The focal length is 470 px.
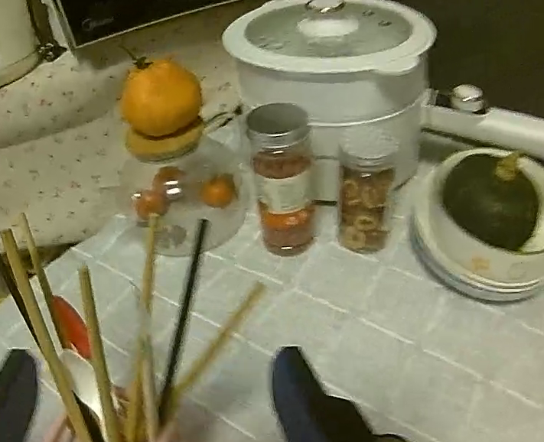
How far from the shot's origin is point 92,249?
524 mm

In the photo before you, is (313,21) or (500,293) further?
(313,21)

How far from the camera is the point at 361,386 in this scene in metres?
0.38

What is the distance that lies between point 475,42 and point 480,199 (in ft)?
1.55

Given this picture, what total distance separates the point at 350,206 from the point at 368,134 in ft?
0.24

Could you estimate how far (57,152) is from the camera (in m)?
0.66

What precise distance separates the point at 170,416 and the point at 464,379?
257 millimetres

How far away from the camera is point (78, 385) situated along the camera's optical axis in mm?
265

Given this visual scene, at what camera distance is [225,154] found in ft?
1.71

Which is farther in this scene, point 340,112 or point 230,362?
point 340,112

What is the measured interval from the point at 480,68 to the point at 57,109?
69.7cm

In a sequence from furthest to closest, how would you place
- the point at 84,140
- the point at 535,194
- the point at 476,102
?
1. the point at 84,140
2. the point at 476,102
3. the point at 535,194

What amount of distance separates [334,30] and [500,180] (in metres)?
0.23

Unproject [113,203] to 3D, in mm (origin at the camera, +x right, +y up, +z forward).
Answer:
(-244, 27, 701)

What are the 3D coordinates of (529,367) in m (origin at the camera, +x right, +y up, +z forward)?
(0.242, -0.126, 0.370)

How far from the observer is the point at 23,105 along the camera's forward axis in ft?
1.93

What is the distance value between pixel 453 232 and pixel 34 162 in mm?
586

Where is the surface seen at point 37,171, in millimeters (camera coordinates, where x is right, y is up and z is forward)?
(-355, 79, 654)

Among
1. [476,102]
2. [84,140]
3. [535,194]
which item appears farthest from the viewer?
[84,140]

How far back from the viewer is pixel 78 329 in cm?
27.1

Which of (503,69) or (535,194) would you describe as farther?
(503,69)

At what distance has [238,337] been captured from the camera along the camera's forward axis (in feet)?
1.39

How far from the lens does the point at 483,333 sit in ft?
1.32
